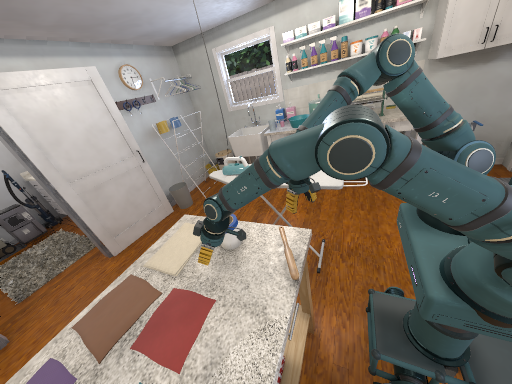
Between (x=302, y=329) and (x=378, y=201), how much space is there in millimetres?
1771

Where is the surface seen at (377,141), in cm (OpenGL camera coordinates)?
(15.8, 6.6, -24.7)

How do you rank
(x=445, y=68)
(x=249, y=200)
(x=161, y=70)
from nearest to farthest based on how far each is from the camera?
1. (x=249, y=200)
2. (x=445, y=68)
3. (x=161, y=70)

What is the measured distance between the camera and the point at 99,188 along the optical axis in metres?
2.22

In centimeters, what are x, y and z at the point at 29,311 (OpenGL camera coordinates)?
(-234.8, -123.9, -196.3)

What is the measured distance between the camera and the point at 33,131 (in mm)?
1760

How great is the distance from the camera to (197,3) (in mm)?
1891

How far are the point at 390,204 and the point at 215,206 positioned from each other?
2.33 meters

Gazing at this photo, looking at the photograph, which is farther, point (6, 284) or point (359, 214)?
point (6, 284)

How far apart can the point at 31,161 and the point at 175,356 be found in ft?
7.68

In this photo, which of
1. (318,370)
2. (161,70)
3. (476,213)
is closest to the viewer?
(476,213)

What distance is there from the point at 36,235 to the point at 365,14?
18.936ft

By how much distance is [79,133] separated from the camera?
2.03m

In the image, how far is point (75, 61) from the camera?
6.739 feet

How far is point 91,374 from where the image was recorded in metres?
0.56

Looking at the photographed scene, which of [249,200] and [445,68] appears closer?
[249,200]

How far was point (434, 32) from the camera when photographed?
1927mm

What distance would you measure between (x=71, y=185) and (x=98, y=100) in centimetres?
99.2

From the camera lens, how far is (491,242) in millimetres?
285

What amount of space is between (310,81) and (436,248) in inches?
106.67

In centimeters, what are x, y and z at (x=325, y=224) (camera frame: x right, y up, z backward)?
(77.0, -36.0, -209.7)

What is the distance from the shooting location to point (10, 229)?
306.2 cm

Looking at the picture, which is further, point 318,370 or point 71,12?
point 71,12
